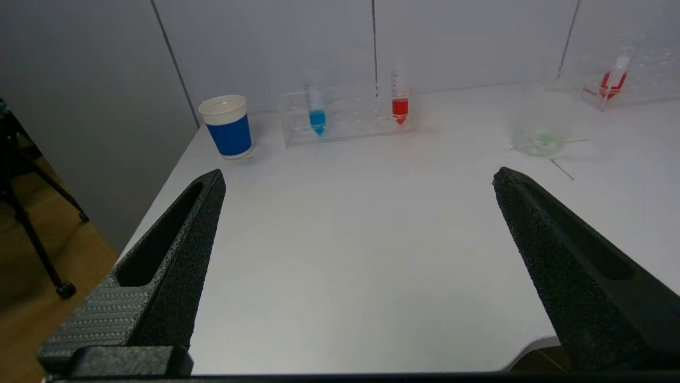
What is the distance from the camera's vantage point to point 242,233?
0.446m

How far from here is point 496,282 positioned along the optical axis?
34.3cm

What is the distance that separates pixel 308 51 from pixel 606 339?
2.299 ft

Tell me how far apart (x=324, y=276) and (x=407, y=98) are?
0.348m

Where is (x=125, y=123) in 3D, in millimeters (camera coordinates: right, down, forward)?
(-499, -154, 803)

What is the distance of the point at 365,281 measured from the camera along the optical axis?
0.363 metres

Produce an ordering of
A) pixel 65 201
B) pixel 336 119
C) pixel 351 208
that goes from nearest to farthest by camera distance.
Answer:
pixel 351 208 → pixel 336 119 → pixel 65 201

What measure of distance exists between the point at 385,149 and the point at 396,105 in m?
0.083

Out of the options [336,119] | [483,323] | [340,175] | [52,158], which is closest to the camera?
[483,323]

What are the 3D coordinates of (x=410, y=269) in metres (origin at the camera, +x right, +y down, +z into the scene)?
(0.079, 0.087, 0.368)

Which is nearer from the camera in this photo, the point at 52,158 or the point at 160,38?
the point at 160,38

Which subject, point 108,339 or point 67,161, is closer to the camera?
point 108,339

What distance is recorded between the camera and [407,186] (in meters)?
0.482

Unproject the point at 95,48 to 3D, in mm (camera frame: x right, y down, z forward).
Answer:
(-489, -285, 690)

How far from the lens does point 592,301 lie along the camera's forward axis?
7.3 centimetres

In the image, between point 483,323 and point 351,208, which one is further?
point 351,208

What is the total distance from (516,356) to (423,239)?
0.491 feet

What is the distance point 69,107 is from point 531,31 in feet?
3.314

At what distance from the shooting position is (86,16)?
25.60 inches

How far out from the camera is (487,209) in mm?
427

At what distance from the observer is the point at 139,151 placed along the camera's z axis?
854 mm

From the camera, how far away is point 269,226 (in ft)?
1.473

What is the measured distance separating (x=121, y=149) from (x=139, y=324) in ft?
3.074
